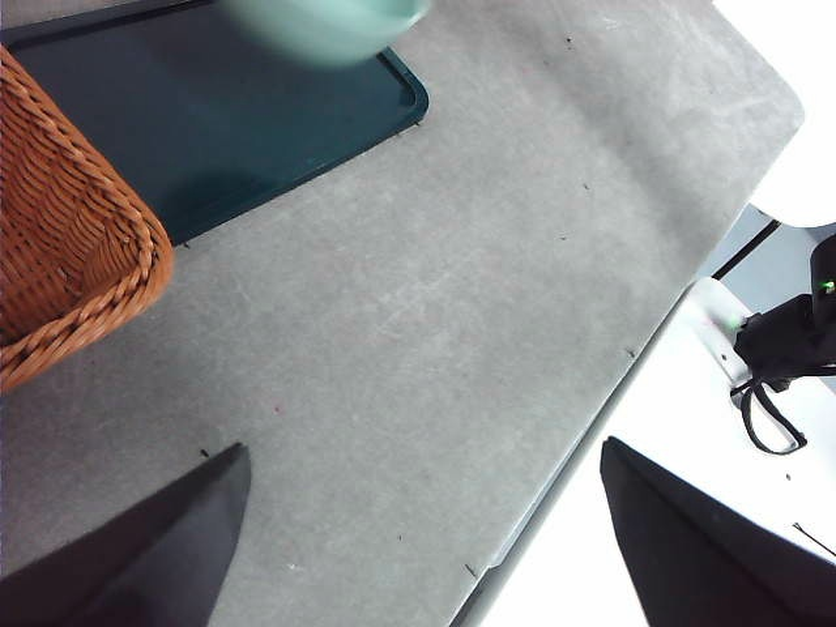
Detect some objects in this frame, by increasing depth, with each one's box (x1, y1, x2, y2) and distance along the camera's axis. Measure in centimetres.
- brown wicker basket: [0, 47, 174, 392], 29.4 cm
- dark teal tray: [3, 0, 428, 243], 38.5 cm

